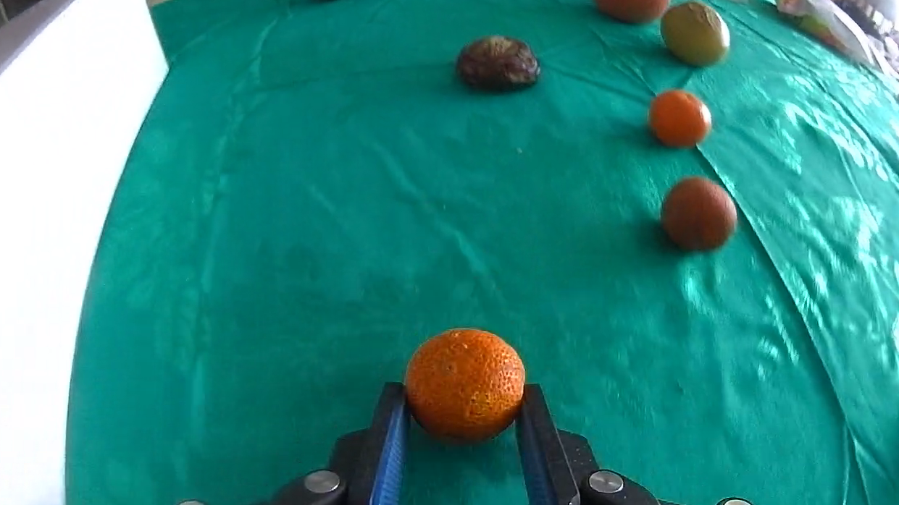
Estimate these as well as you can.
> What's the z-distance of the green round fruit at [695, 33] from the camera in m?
0.243 metres
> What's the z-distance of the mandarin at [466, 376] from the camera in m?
0.106 metres
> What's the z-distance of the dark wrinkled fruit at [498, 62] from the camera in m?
0.213 metres
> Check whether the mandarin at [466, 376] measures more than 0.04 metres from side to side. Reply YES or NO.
NO
